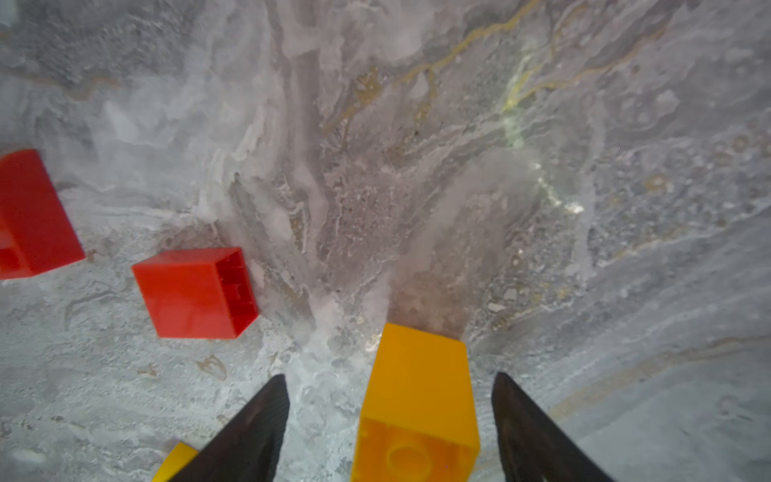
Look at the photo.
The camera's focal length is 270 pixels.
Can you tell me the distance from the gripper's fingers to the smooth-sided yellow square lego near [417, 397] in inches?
0.7
